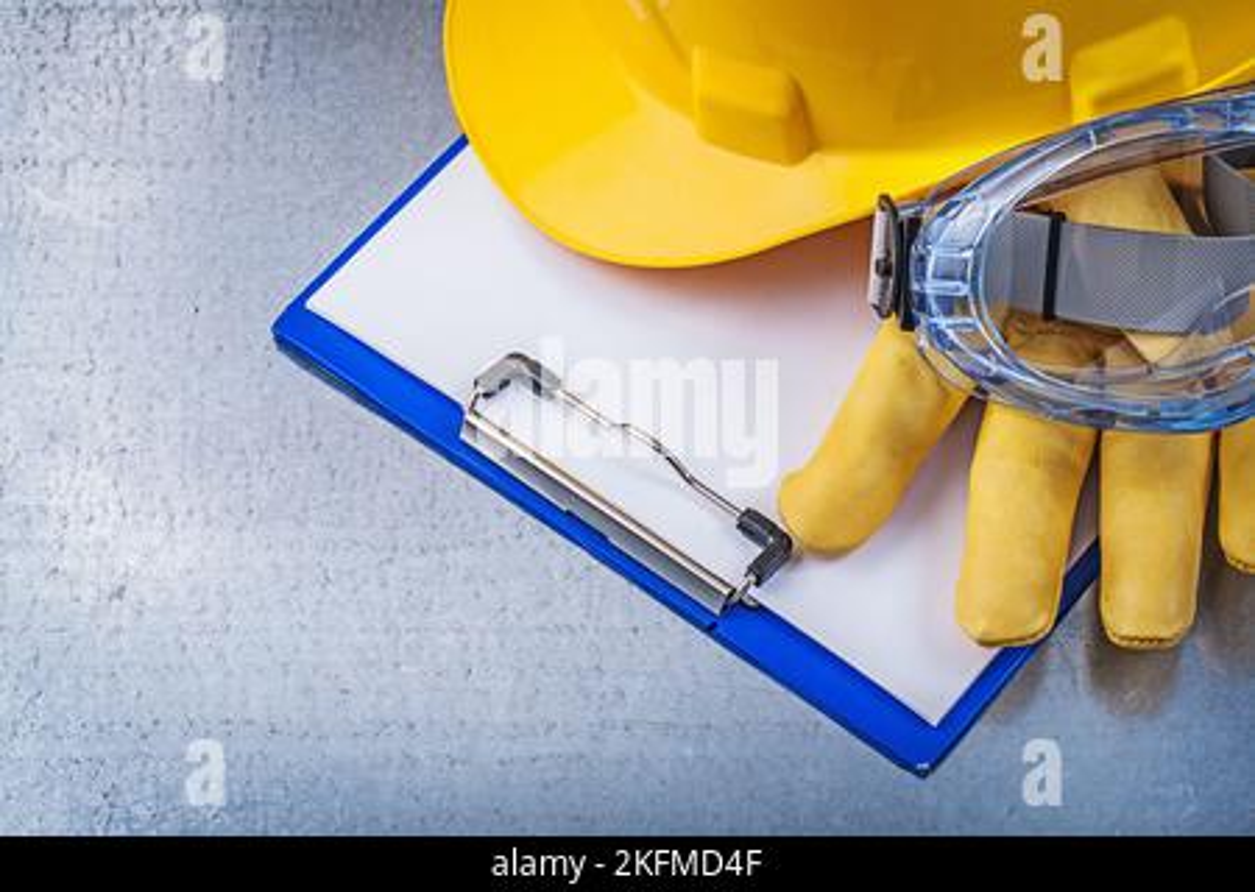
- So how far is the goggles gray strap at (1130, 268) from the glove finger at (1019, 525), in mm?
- approximately 78 millimeters
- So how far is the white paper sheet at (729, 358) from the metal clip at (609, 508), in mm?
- approximately 62 millimeters
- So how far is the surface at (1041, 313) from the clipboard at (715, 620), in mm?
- approximately 127 millimeters
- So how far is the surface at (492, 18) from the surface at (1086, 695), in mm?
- approximately 266 millimeters
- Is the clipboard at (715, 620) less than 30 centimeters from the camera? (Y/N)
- N
